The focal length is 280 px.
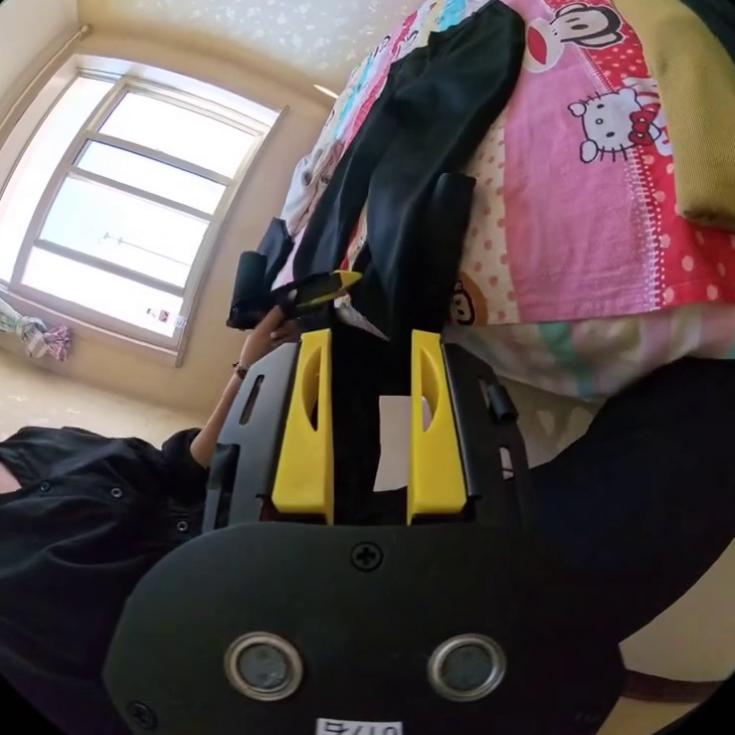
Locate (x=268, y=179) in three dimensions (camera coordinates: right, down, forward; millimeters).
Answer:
(-654, -1202, 1489)

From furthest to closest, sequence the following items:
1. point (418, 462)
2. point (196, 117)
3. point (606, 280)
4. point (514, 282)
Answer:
1. point (196, 117)
2. point (514, 282)
3. point (606, 280)
4. point (418, 462)

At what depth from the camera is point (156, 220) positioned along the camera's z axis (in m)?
1.35

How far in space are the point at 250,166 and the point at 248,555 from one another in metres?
2.03

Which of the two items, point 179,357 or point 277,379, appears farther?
point 179,357

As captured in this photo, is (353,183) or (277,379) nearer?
(277,379)

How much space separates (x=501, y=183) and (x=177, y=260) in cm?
194.6

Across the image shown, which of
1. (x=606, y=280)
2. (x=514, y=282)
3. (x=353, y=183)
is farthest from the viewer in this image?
(x=353, y=183)

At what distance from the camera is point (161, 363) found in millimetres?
1410

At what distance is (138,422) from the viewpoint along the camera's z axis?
1125mm

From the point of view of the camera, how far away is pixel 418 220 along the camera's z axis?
0.24 meters

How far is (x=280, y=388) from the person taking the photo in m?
0.09

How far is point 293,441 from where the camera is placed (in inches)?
2.95

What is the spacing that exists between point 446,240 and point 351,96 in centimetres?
137.7

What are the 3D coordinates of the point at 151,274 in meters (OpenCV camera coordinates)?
(-1.391, -0.566, 1.414)

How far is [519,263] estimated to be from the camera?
0.20 m

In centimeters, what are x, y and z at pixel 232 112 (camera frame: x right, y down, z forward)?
(-99.6, -180.5, 134.3)

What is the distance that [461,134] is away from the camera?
8.87 inches

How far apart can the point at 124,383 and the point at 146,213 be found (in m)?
1.09

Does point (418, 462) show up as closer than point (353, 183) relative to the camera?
Yes

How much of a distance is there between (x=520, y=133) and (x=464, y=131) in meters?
0.07

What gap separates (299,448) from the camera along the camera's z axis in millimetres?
74

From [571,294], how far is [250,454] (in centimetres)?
22.5
